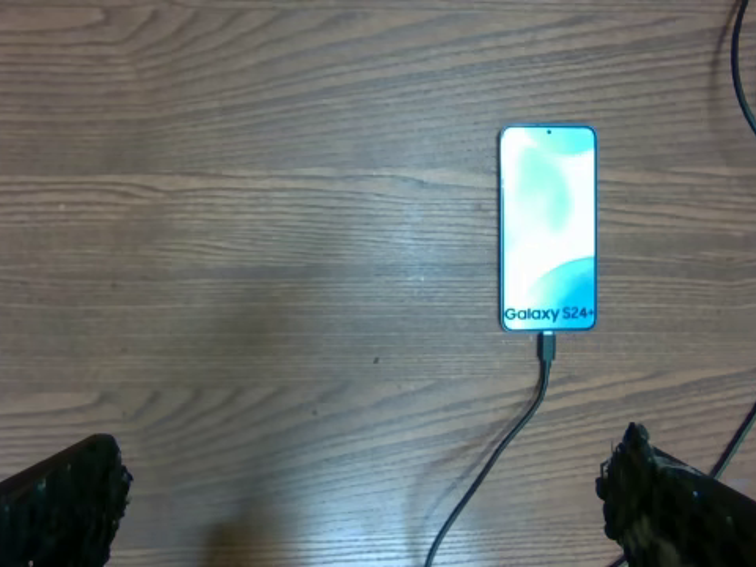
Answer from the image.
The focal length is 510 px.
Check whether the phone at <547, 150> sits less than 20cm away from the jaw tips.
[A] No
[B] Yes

A

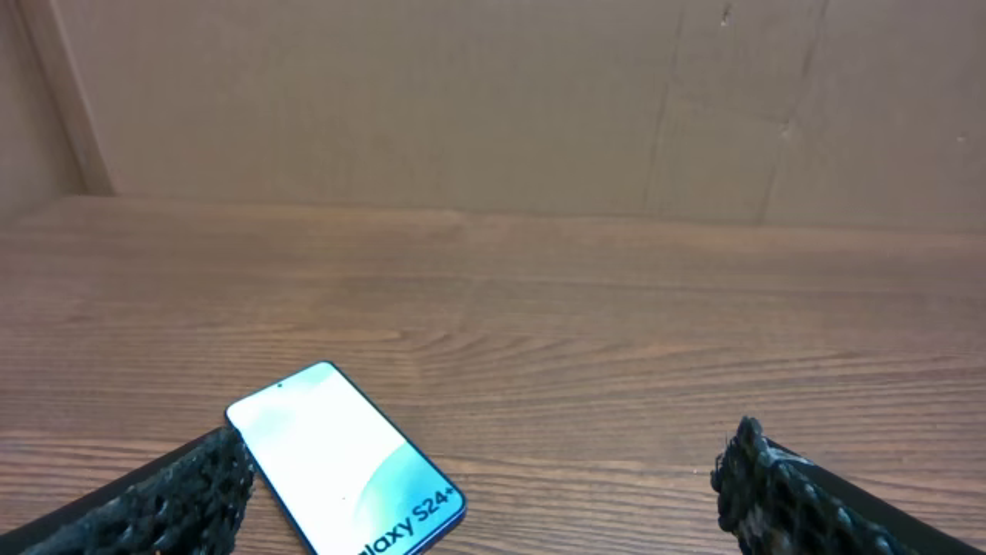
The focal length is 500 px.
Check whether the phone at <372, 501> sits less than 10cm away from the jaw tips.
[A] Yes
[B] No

B

